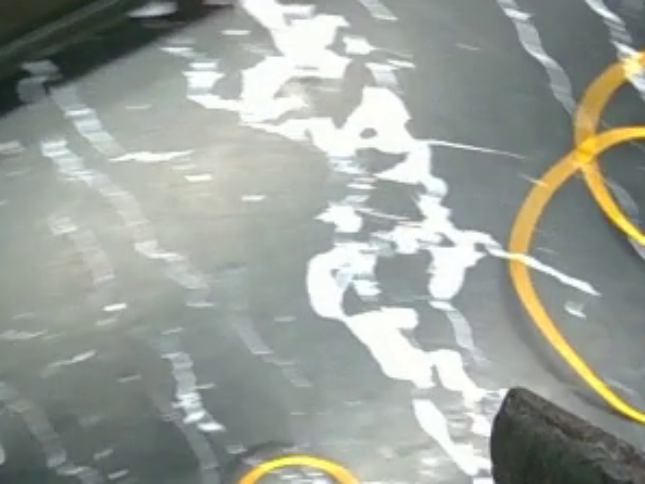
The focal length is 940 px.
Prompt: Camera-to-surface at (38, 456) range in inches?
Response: 10.8 inches.

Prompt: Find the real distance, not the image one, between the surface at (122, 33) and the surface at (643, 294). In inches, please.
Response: 7.4 inches.

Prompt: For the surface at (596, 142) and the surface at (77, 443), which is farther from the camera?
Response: The surface at (596, 142).

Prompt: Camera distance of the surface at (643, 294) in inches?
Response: 12.5 inches.

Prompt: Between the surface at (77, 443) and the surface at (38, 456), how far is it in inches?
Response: 0.5 inches.

